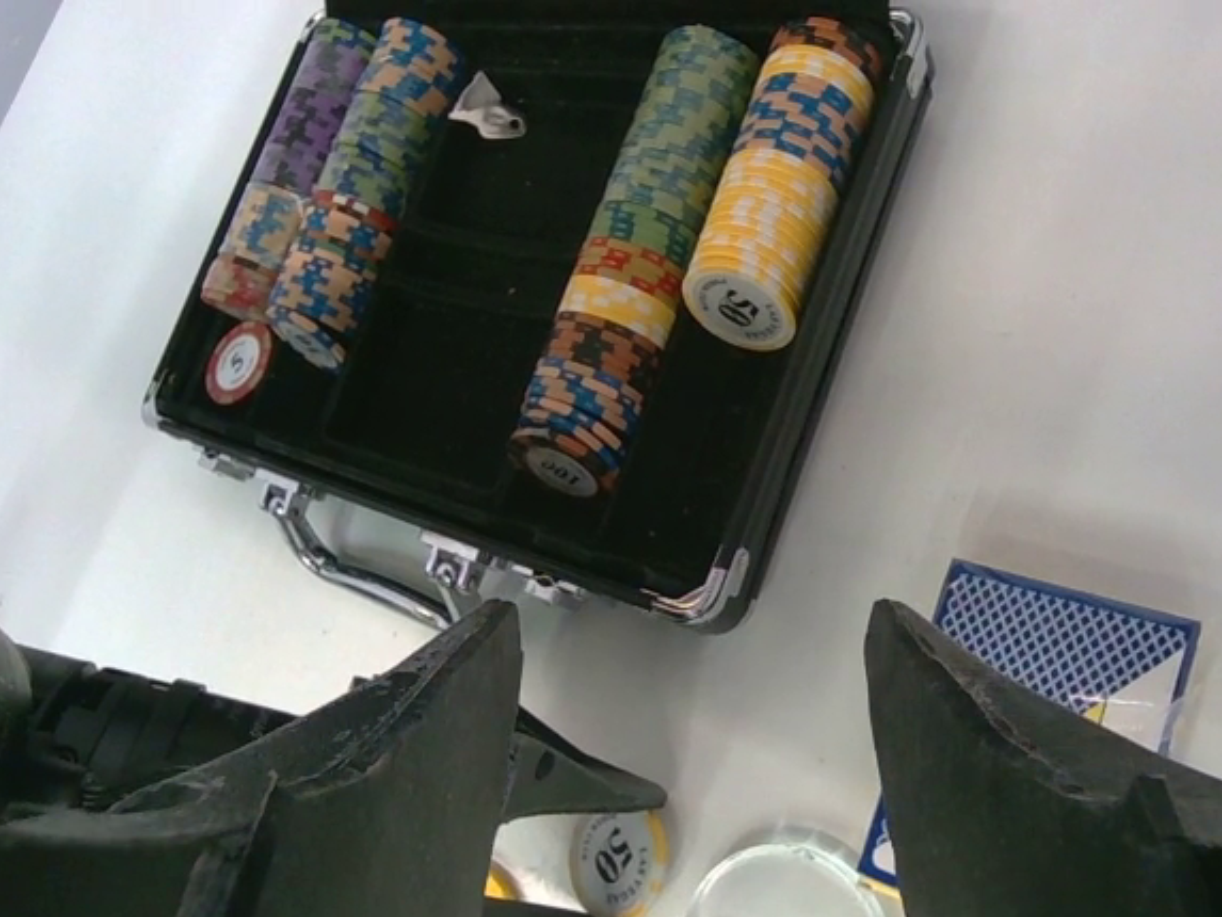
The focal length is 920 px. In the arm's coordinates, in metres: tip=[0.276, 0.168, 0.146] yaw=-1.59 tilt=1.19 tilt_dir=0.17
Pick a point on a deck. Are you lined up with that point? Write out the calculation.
Deck: pixel (1065, 640)
Going straight down, the gripper lands at: (901, 678)
Offset right in the picture ≈ 0.049 m
Offset up in the picture ≈ 0.007 m
Picture right, in the arm's axes = (cos(yaw), sin(yaw)) = (cos(-1.59), sin(-1.59)) = (-0.019, -1.000)
Picture up, in the arm's axes = (-sin(yaw), cos(yaw)) = (1.000, -0.019)
Move = offset right × picture right + offset up × picture up = 0.049 × (-0.019, -1.000) + 0.007 × (1.000, -0.019) = (0.006, -0.049) m
Goal = tip + move = (0.276, 0.168) + (0.006, -0.049) = (0.282, 0.119) m
Distance to move = √(0.006² + (-0.049)²) = 0.049 m
Lined up (within 0.02 m)? 0.049 ≥ 0.02, so no
